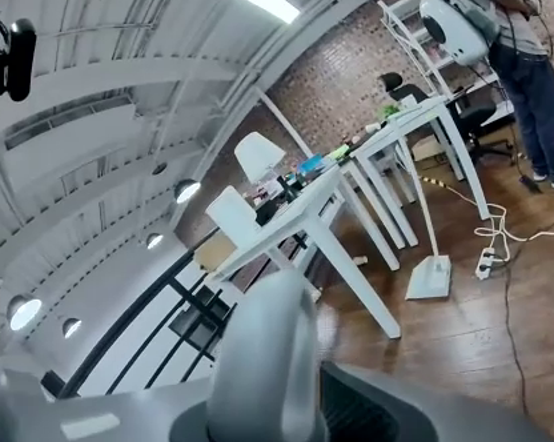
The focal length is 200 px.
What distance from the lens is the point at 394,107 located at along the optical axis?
1168 millimetres

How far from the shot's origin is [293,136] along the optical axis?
3402 mm

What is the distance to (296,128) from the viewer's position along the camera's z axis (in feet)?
11.285

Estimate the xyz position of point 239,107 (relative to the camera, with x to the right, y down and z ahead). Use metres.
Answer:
(-0.721, -2.076, 3.591)

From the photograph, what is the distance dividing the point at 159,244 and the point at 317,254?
235.73 inches

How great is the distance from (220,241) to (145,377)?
5.997 meters

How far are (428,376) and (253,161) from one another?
3.791 ft

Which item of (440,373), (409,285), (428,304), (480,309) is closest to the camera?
(440,373)

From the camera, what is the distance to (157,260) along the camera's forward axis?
19.997ft

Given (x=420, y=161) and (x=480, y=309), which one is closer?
(x=480, y=309)

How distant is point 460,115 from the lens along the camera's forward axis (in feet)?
3.713

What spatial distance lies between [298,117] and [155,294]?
3273mm

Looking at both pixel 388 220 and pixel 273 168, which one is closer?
pixel 273 168

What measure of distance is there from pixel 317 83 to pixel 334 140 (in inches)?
37.56

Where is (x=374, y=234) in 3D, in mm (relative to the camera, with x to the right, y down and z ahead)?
(564, 67, 1080)

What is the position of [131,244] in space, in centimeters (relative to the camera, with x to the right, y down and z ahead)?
(-457.8, 54.8, 577.2)

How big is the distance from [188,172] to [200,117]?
2.267 metres

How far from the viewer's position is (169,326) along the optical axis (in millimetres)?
5350

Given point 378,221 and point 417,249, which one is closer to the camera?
point 417,249

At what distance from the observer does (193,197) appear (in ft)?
18.138

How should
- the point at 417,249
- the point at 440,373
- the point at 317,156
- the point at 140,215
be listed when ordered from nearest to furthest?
the point at 440,373
the point at 417,249
the point at 317,156
the point at 140,215

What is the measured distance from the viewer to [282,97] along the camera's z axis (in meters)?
3.293

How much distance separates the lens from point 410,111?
1086mm
